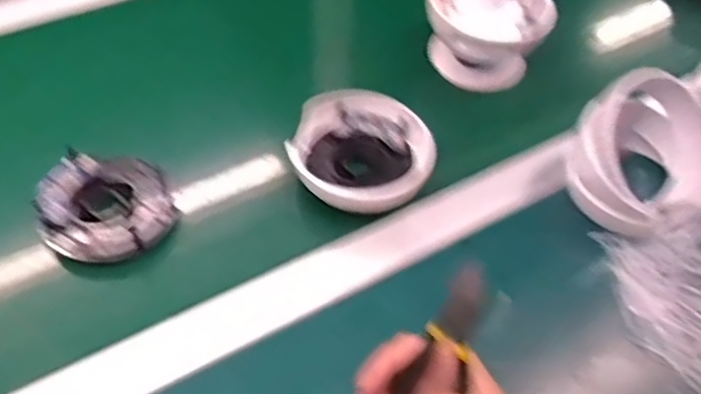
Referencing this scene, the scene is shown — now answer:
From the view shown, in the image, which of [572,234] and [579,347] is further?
[572,234]

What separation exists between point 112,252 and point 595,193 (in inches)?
15.14

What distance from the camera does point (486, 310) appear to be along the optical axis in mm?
513

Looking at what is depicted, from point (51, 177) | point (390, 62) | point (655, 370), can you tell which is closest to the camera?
point (655, 370)

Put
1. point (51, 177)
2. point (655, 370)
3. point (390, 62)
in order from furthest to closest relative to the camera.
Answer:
point (390, 62) → point (51, 177) → point (655, 370)

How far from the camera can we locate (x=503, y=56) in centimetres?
61.6

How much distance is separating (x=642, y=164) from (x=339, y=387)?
0.359 m

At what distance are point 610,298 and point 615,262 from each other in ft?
0.120

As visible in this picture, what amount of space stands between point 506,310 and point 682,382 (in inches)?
5.24

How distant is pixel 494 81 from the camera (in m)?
0.669

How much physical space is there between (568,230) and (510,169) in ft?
0.269

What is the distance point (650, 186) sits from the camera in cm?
62.1

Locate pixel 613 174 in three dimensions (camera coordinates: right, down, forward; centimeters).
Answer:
(20.4, -1.7, 51.2)

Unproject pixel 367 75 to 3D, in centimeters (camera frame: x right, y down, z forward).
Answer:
(2.7, -19.3, 105.6)

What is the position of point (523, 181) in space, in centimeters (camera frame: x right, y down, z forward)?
(15.5, -1.4, 59.5)

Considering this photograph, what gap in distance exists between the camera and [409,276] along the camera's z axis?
1.683ft

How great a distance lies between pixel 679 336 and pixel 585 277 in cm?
7.9

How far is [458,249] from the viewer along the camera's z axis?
531 millimetres

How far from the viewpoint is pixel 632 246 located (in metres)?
0.546

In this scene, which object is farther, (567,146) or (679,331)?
(567,146)

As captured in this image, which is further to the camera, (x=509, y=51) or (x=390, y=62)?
(x=390, y=62)

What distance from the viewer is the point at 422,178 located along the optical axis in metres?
0.548

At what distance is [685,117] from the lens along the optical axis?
576 millimetres
